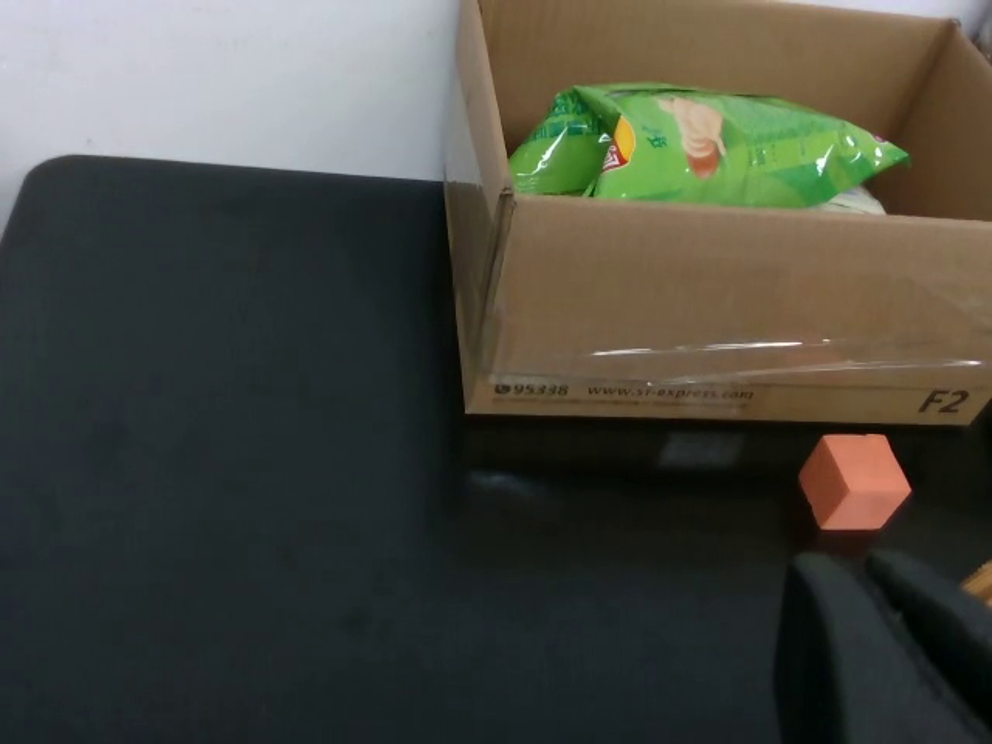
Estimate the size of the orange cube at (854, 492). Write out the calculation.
Physical size ≈ 5.2 cm
Opposite edges: (854, 434), (854, 530)
Size in pixels = 530 − 434 = 96 px
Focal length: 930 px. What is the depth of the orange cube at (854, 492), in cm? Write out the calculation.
Depth = focal length × physical size ÷ size in pixels = 930 × 5.2 ÷ 96 = 50.4 cm
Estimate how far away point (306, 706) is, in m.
0.395
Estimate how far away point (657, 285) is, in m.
0.449
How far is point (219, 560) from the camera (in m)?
0.436
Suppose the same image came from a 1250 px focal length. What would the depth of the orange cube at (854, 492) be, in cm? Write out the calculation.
Depth = focal length × physical size ÷ size in pixels = 1250 × 5.2 ÷ 96 = 67.7 cm
